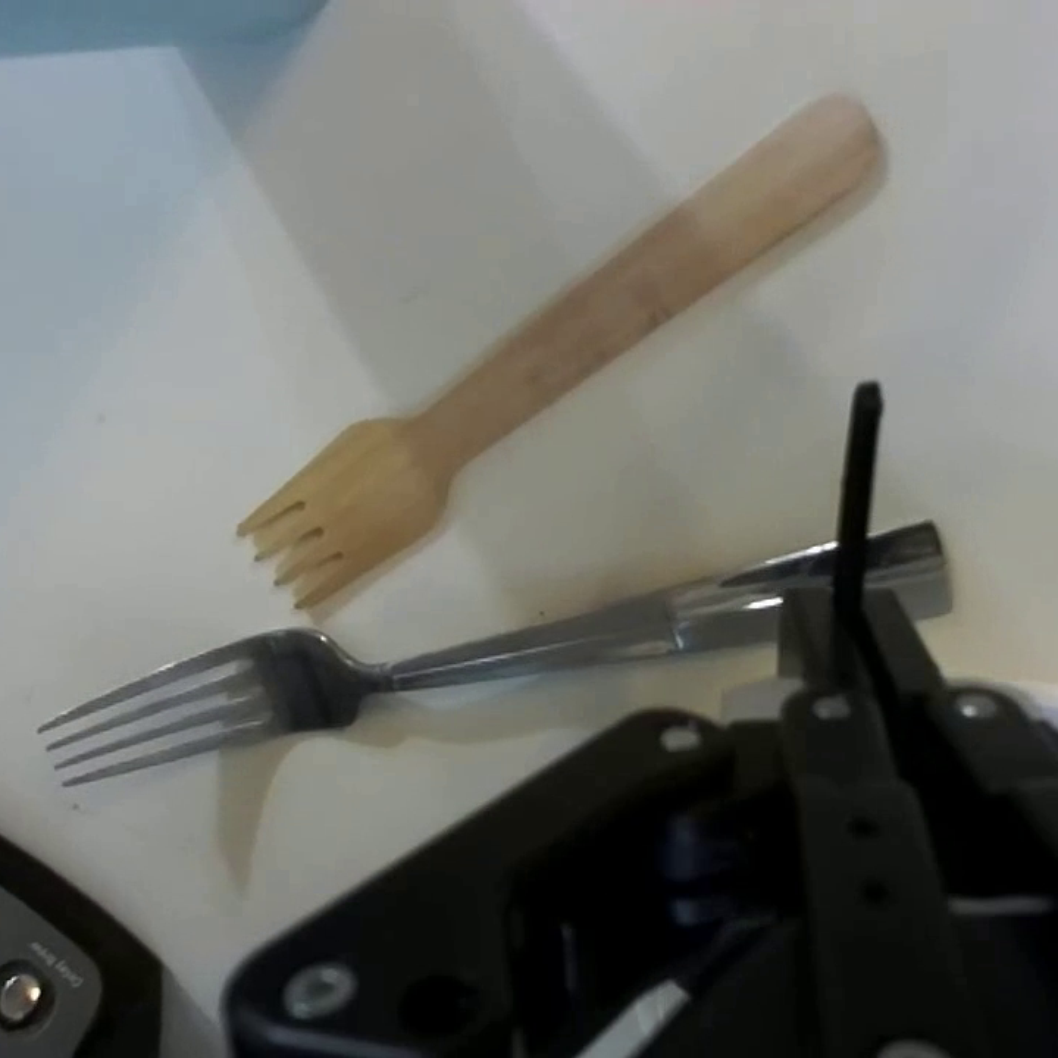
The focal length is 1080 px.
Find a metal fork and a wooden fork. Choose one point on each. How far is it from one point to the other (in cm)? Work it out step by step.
Metal fork: pixel (272, 685), depth ≈ 24.2 cm
Wooden fork: pixel (357, 504), depth ≈ 22.8 cm
Difference in the image plane ≈ 4.6 cm
Depth difference = 24.2 − 22.8 = 1.4 cm
Straight-line distance = √(difference in the image plane² + depth difference²) = √(4.6² + 1.4²) = 4.8 cm
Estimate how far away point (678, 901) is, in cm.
12.3
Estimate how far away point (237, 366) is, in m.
0.23
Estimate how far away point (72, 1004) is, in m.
0.25
